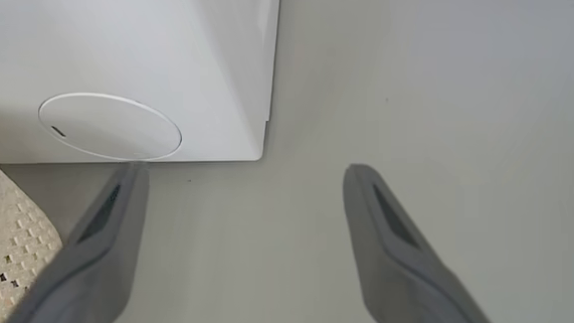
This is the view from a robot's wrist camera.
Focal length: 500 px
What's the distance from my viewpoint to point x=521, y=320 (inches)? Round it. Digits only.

14

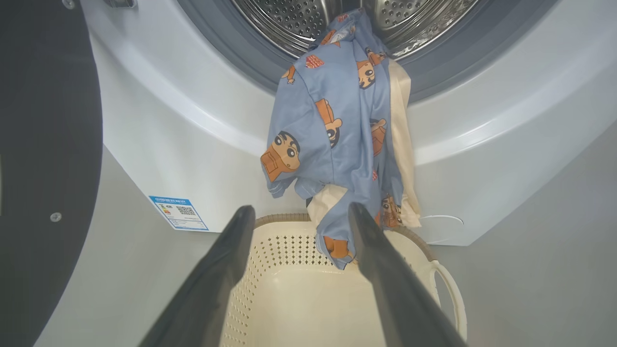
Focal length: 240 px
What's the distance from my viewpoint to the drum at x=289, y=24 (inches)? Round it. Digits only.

21

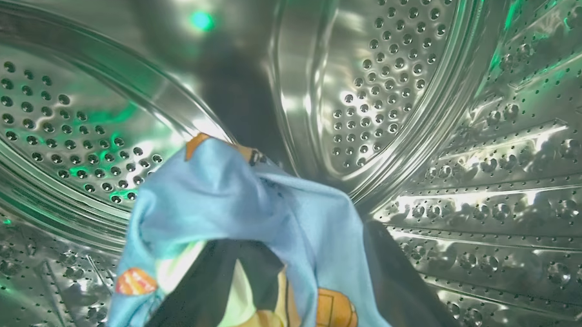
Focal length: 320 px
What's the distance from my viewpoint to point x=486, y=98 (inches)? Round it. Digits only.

11

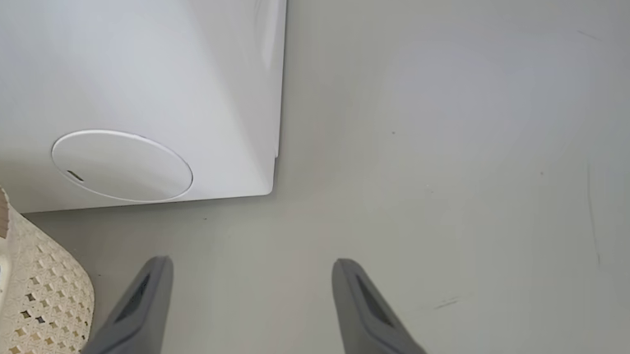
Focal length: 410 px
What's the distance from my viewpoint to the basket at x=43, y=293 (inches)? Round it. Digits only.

10

